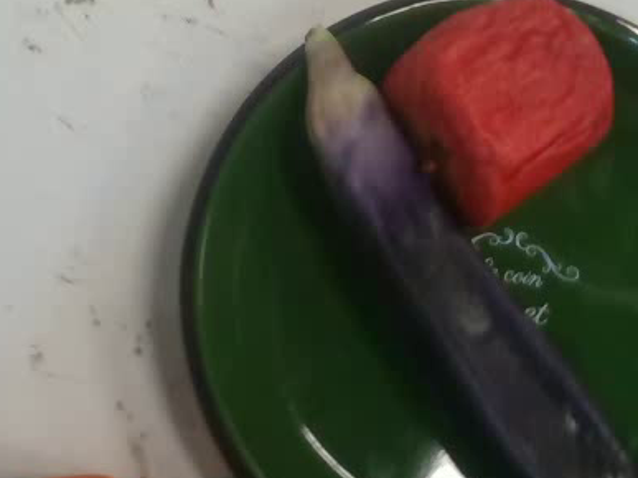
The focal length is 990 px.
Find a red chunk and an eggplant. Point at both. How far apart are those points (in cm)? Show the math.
Red chunk: at (500, 96), depth ≈ 32.4 cm
Eggplant: at (559, 450), depth ≈ 33.1 cm
Gap across the image ≈ 11.8 cm
Depth gap = 33.1 - 32.4 = 0.7 cm
Total distance = sqrt(gap across the image^2 + depth gap^2) = sqrt(11.8^2 + 0.7^2) = 11.8 cm
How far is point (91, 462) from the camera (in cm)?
34.6
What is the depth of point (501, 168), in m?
0.32
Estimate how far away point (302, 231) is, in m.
0.36
